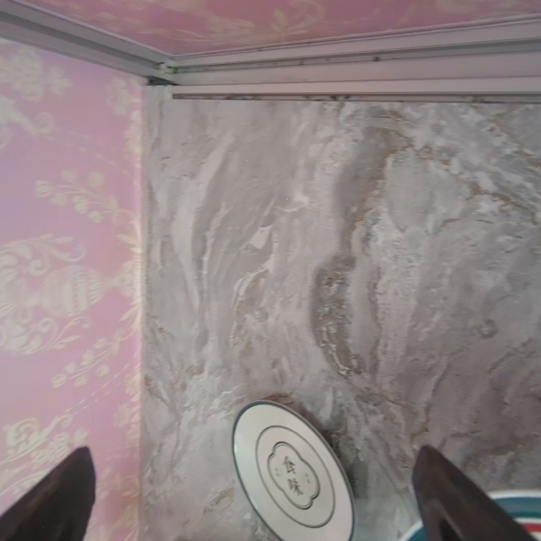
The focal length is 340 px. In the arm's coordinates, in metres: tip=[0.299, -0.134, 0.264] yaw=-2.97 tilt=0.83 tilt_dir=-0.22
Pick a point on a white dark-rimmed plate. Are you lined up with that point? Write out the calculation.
White dark-rimmed plate: at (290, 480)
Where the gripper would land if lowered vertically: (469, 300)
Offset right in the picture ≈ -0.166 m
Offset up in the picture ≈ -0.244 m
Picture right, in the arm's axes = (cos(yaw), sin(yaw)) = (cos(-2.97), sin(-2.97)) = (-0.985, -0.171)
Picture up, in the arm's axes = (-sin(yaw), cos(yaw)) = (0.171, -0.985)
Move = offset right × picture right + offset up × picture up = -0.166 × (-0.985, -0.171) + (-0.244) × (0.171, -0.985) = (0.122, 0.269) m
Target = tip + move = (0.299, -0.134) + (0.122, 0.269) = (0.421, 0.135) m
Distance to move = √(0.122² + 0.269²) = 0.295 m
Lined up (within 0.02 m)? 0.295 ≥ 0.02, so no
